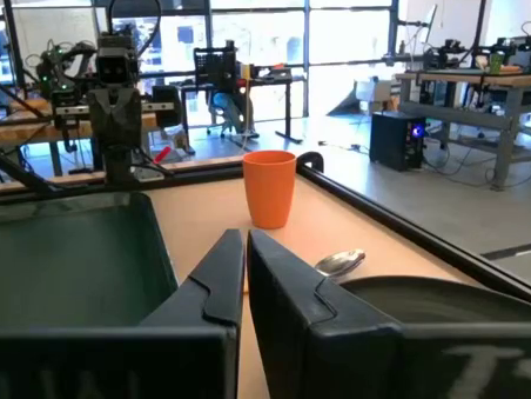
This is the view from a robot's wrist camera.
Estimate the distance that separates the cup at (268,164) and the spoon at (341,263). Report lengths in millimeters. 171
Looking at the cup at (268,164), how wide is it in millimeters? 69
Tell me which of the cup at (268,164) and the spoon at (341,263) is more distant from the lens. cup
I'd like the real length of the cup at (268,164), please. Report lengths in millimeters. 121
